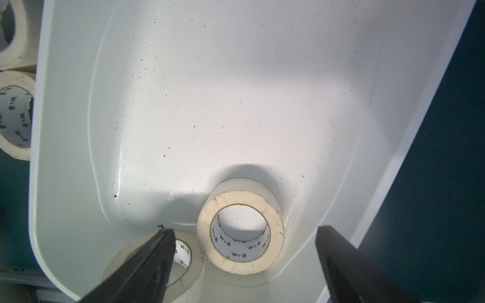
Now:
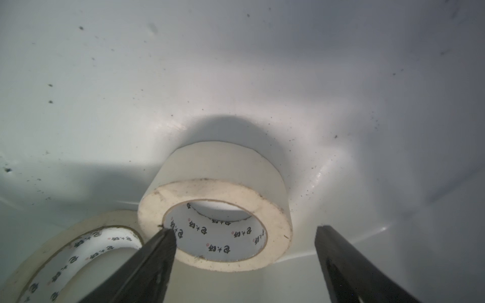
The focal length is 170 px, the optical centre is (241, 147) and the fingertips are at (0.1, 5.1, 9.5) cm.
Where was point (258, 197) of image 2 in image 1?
[265, 202]
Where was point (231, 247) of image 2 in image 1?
[246, 254]
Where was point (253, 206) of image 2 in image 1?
[262, 208]
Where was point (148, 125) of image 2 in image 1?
[209, 168]
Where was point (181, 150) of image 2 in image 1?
[223, 183]
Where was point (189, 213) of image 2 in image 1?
[220, 230]
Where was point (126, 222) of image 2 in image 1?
[178, 236]
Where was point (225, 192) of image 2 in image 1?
[249, 198]
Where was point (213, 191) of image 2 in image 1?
[243, 198]
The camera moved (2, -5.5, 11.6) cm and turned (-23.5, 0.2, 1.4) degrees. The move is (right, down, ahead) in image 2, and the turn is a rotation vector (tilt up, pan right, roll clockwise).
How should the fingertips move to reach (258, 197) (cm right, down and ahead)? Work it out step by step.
Same point in image 1: (265, 202)
Lens distortion: small
Without the rotation = (265, 202) rotated by (23.5, -0.2, -1.4) degrees = (264, 130)
Parallax in y = 130 − 197 = -67 px
Pixels from centre = 130 − 147 = -17 px
Depth = (focal length × move down − pixels from centre × move ahead) / parallax = (170 × (-5.5) − (-17) × 11.6) / (-67) = (-935 − (-197.2)) / (-67) = -737.8 / (-67) = 11.0 cm
Right of the camera = (x − centre x) × depth / focal length = (258 − 241) × 11.0 / 170 = 1.1 cm
Down from the camera = (y − centre y) × depth / focal length = (197 − 147) × 11.0 / 170 = 3.2 cm
Offset = (right, down, depth) − fingertips = (1.1, 3.2, 11.0) − (0.1, 5.1, 9.5) = (1.0, -1.9, 1.5) cm
If I closed now, would that point be between the fingertips? no
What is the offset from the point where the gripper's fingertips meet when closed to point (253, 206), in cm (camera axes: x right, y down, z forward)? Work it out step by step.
Same point in image 1: (262, 208)
Lens distortion: small
Without the rotation = (262, 208) rotated by (23.5, -0.2, -1.4) degrees = (261, 135)
Parallax in y = 135 − 206 = -71 px
Pixels from centre = 135 − 147 = -12 px
Depth = (focal length × move down − pixels from centre × move ahead) / parallax = (170 × (-5.5) − (-12) × 11.6) / (-71) = (-935 − (-139.2)) / (-71) = -795.8 / (-71) = 11.2 cm
Right of the camera ≈ 0.8 cm
Down from the camera ≈ 3.7 cm
Offset = (right, down, depth) − fingertips = (0.8, 3.7, 11.2) − (0.1, 5.1, 9.5) = (0.7, -1.4, 1.7) cm
If I closed now, would that point be between the fingertips? no
